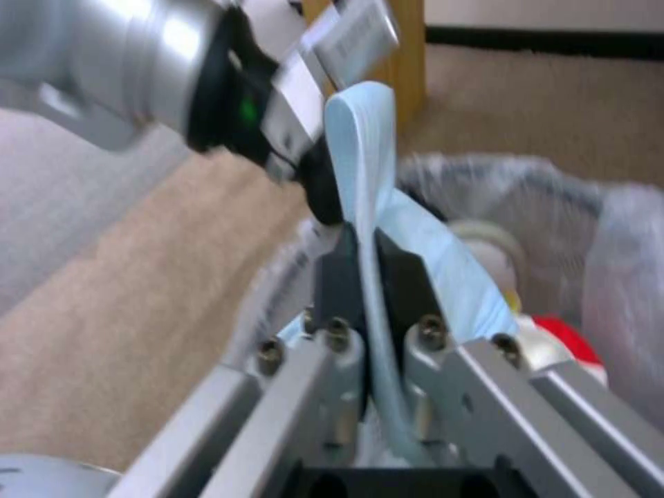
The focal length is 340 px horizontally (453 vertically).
(1) please estimate depth for the surface at [453, 35]
Solution: 107.1 cm
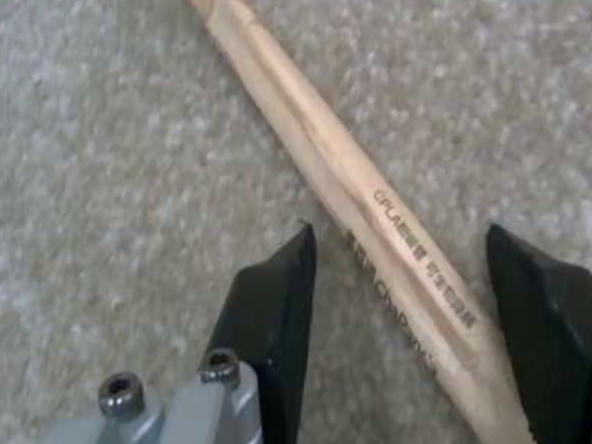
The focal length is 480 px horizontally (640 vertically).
(2) please estimate depth for the wooden stick at [402, 258]
Solution: 13.1 cm
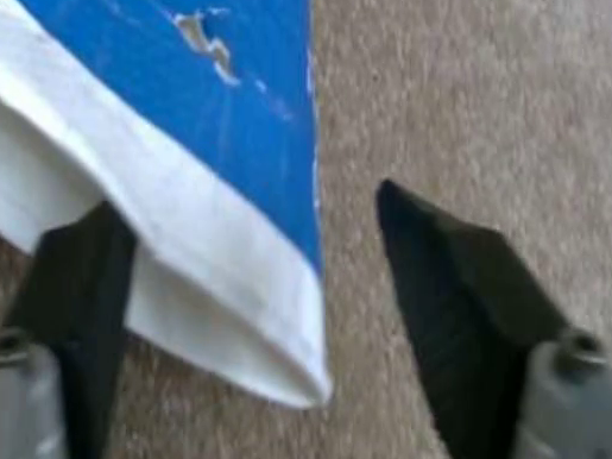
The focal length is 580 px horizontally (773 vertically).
(3) please estimate depth for the flattened blue-white cup at [142, 41]
Solution: 12.4 cm
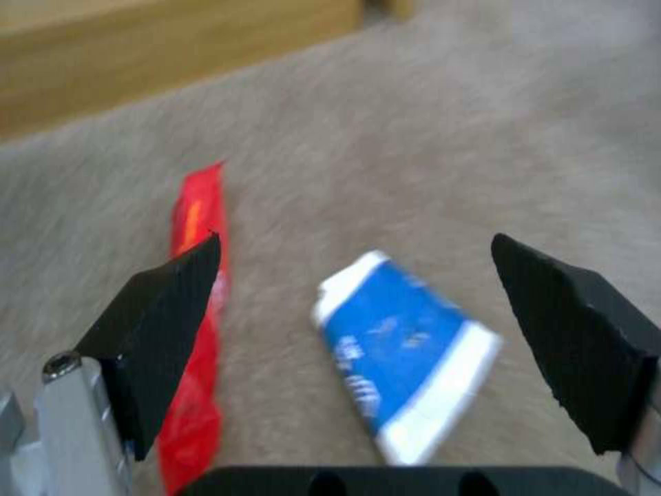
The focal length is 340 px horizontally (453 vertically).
(4) please estimate depth for the surface at [334, 297]
Solution: 27.6 cm
